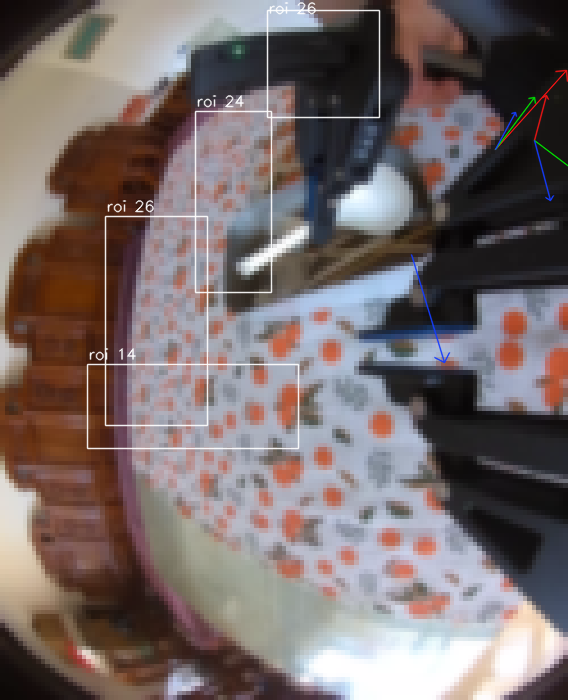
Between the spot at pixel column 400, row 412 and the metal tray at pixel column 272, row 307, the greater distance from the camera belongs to the metal tray at pixel column 272, row 307.
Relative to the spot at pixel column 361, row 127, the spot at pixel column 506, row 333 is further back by 6.2 centimetres.
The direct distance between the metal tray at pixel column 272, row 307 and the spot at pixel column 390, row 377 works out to 15.8 centimetres.
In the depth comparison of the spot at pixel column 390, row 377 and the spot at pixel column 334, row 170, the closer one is the spot at pixel column 390, row 377.
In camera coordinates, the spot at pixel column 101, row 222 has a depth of 90.6 centimetres.
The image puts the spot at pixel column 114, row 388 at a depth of 101.0 centimetres.
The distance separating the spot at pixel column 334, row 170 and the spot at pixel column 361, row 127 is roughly 3.7 centimetres.
